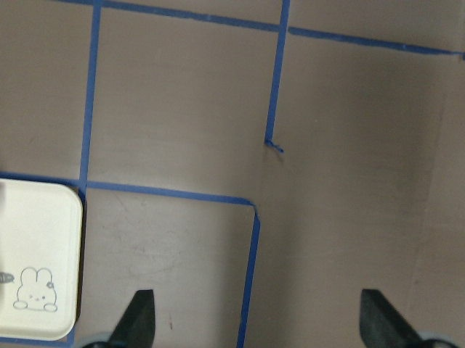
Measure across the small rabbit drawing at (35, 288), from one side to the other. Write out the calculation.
Actual size ≈ 4.9 cm
Edge pixels: (19, 287), (54, 290)
Size in pixels = √((54 − 19)² + (290 − 287)²) = 35 px
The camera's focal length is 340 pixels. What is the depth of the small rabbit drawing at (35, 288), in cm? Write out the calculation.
Depth = focal length × actual size ÷ size in pixels = 340 × 4.9 ÷ 35 = 47.6 cm
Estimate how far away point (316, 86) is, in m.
0.46
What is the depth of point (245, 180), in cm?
46.6
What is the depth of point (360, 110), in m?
0.46
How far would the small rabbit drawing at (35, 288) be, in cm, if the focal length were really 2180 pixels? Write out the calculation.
Depth = focal length × actual size ÷ size in pixels = 2180 × 4.9 ÷ 35 = 305.2 cm
